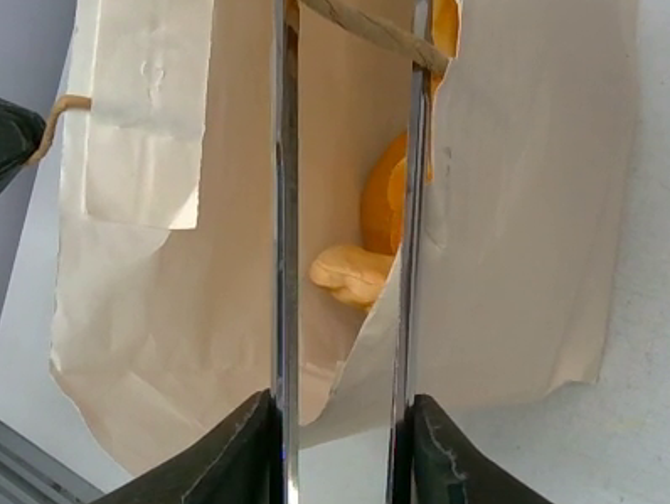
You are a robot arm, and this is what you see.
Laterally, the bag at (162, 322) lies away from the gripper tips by 71 mm to the left.
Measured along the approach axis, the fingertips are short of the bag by 76 mm.
